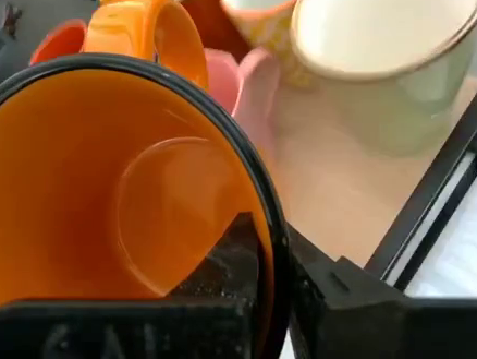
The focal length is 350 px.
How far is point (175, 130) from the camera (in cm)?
13.7
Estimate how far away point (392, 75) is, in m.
0.17
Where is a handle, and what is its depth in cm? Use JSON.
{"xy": [141, 25], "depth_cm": 12.2}
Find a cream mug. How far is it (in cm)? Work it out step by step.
Pixel: (386, 19)
Edges: (301, 60), (469, 60)
Apparent span = 469 − 301 = 168 px
Real span ≈ 8.6 cm
Depth = focal length × real span ÷ apparent span = 350 × 8.6 ÷ 168 = 17.9 cm
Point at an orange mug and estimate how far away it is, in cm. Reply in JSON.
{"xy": [102, 177], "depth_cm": 14.8}
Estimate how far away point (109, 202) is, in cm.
15.3
